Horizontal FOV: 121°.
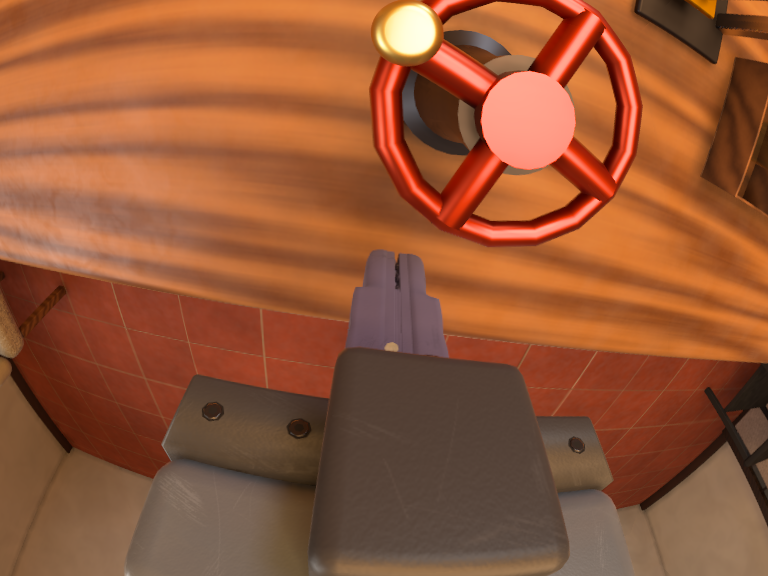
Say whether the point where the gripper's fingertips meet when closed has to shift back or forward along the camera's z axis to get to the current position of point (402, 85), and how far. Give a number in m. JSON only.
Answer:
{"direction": "back", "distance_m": 0.044}

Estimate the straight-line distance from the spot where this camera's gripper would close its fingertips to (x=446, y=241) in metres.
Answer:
0.150

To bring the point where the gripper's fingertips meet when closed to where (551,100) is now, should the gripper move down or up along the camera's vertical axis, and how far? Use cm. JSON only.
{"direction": "up", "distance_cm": 6.1}

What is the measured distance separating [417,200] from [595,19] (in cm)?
10.0

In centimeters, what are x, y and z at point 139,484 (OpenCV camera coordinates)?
(-213.8, 171.8, 235.8)

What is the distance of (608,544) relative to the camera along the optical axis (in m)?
0.048

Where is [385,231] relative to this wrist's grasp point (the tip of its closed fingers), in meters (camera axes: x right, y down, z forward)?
(-0.002, -0.042, 0.134)

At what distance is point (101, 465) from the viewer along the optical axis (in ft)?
7.729

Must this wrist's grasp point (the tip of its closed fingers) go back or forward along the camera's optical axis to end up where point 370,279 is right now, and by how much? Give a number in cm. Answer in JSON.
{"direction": "back", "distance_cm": 2.7}

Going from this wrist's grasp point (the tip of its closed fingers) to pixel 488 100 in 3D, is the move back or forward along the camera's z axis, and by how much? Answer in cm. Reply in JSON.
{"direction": "back", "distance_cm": 5.1}

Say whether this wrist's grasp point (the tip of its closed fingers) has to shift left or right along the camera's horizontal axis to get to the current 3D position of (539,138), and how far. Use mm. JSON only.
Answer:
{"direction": "right", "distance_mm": 52}

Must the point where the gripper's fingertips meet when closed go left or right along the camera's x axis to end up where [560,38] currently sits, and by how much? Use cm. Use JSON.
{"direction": "right", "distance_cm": 6.0}

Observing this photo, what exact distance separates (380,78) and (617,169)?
0.332 ft

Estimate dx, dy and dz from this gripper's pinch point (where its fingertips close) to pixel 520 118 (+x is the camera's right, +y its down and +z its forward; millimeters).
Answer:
(44, -55, -48)

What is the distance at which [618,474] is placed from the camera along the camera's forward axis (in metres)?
2.232

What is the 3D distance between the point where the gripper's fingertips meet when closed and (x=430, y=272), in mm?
159

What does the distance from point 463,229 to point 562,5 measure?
0.319 feet

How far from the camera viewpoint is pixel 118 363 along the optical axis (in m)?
1.565

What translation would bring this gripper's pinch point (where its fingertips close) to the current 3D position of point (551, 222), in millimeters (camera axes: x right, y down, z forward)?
(67, -24, -18)

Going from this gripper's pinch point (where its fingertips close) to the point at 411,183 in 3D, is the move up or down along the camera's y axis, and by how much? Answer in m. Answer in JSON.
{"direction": "up", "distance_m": 0.035}
